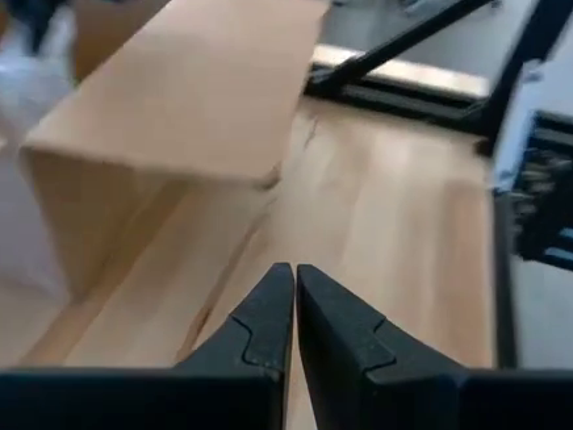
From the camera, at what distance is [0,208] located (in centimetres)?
29.0

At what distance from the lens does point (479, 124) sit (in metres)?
0.589

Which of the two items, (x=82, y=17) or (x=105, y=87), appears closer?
(x=105, y=87)

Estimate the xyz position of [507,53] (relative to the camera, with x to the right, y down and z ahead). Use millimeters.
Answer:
(262, -193, 524)

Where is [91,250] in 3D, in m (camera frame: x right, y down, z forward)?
(-0.173, 0.031, 0.364)

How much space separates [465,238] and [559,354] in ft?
3.247

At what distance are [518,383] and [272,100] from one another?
0.271 metres

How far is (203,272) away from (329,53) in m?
0.455

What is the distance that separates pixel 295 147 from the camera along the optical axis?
1.777 ft

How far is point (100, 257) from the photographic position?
1.254 ft

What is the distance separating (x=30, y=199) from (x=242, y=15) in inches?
9.73

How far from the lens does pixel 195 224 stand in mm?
434

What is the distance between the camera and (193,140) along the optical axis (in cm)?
25.1

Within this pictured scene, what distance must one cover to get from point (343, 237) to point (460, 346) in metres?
0.144

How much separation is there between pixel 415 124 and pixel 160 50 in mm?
397

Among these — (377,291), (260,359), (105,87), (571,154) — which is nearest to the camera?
(260,359)

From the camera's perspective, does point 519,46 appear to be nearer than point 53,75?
No

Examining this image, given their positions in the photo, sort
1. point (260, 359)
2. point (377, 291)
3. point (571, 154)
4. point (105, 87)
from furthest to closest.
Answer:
point (571, 154)
point (377, 291)
point (105, 87)
point (260, 359)

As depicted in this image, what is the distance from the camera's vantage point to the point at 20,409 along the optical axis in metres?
0.033

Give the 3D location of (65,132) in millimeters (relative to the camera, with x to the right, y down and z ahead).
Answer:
(-135, -50, 248)

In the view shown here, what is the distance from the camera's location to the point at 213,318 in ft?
1.181

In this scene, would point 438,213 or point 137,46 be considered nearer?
point 137,46

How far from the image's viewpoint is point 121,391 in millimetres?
33
